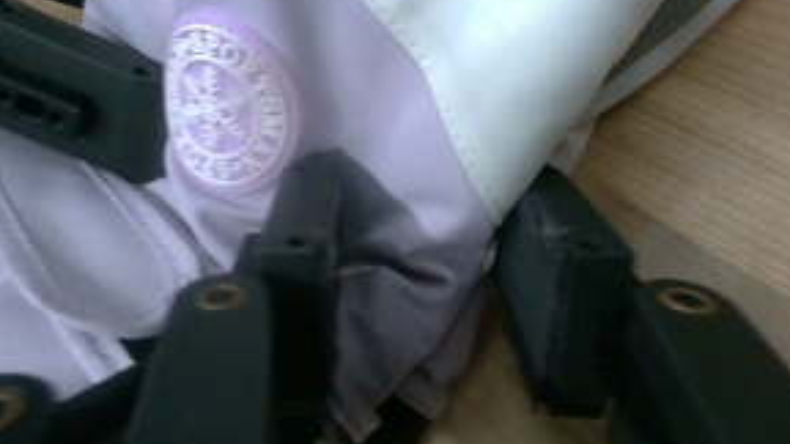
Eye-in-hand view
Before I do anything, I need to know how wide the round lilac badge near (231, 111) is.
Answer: To grasp the round lilac badge near (231, 111), the gripper must open about 2.0 cm.
